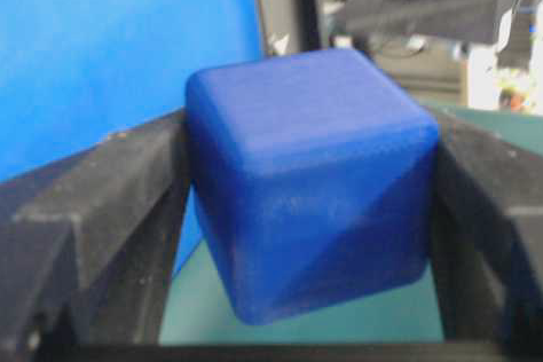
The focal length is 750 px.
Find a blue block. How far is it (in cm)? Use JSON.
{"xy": [313, 149], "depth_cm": 12.4}
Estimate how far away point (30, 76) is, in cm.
47.2
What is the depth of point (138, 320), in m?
0.124
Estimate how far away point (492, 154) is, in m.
0.118
